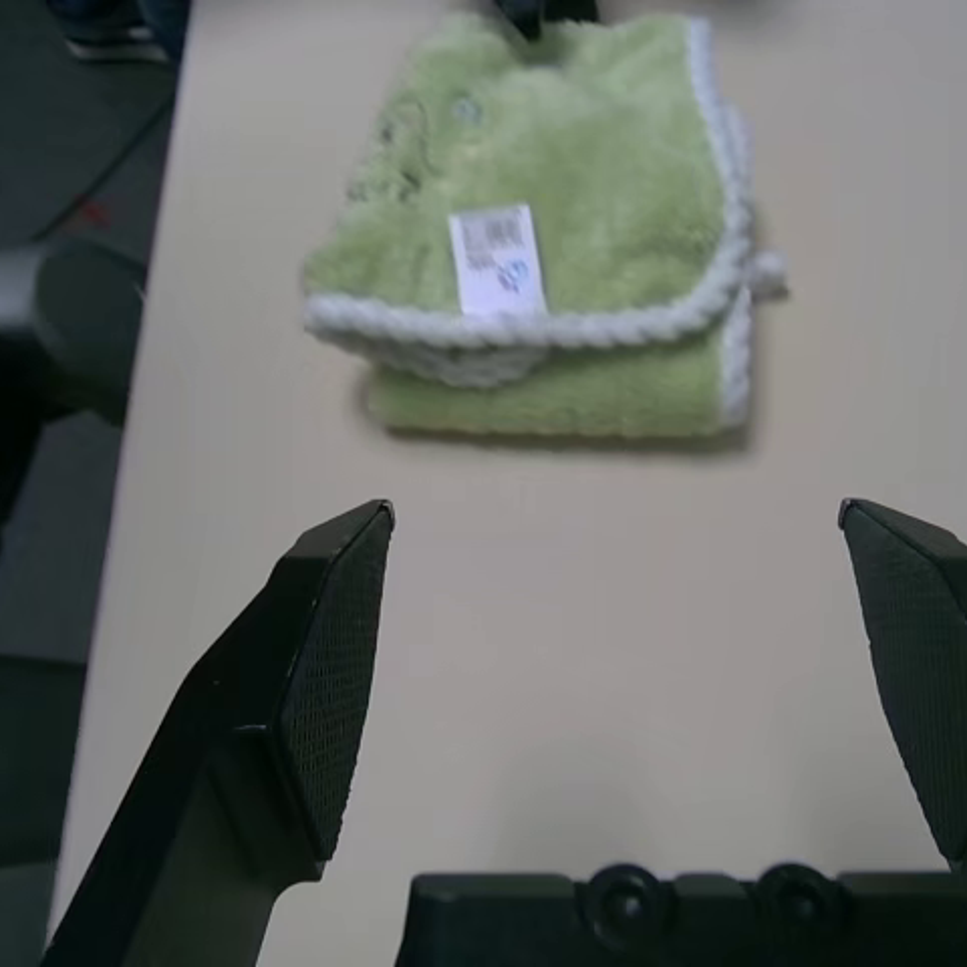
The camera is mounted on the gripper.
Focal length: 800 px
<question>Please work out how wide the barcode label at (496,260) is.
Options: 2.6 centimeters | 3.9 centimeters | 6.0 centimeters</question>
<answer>2.6 centimeters</answer>
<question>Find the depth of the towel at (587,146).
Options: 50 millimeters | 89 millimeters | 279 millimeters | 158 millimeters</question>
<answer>279 millimeters</answer>
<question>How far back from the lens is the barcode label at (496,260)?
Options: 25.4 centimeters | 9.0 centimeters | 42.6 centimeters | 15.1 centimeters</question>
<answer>25.4 centimeters</answer>
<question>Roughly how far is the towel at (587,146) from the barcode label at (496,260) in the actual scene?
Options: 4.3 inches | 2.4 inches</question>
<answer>2.4 inches</answer>
